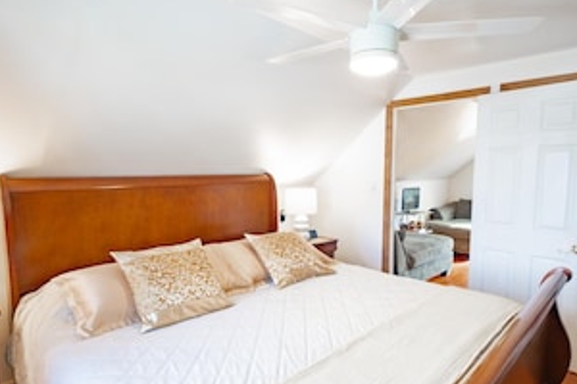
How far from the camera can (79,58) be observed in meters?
1.79

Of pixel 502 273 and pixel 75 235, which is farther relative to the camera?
pixel 502 273

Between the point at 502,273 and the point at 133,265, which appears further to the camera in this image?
the point at 502,273

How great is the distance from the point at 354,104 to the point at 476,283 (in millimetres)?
1757

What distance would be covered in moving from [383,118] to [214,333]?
2.58 metres

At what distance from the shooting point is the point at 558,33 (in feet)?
7.52

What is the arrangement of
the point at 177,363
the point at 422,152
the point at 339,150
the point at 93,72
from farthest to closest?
the point at 422,152, the point at 339,150, the point at 93,72, the point at 177,363

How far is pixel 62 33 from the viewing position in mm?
1637

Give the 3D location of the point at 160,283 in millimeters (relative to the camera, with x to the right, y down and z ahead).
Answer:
(-689, 468, 2109)

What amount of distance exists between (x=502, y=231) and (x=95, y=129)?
2.94 metres

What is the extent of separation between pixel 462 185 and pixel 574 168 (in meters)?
3.84

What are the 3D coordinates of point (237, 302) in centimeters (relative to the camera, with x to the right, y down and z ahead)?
(-30, 62, 230)

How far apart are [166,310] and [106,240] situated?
2.70ft

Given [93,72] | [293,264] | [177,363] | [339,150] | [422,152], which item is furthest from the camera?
[422,152]

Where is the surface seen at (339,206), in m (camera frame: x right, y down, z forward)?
(0.54, 0.11, 4.12)

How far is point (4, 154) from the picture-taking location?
208 centimetres

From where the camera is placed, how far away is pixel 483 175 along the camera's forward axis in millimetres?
2977

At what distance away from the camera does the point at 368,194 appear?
3.87 meters

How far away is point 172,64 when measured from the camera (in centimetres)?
206

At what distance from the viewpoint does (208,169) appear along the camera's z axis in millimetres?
3103

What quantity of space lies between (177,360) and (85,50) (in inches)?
57.5

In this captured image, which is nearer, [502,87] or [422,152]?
[502,87]

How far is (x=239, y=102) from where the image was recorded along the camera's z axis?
8.50ft
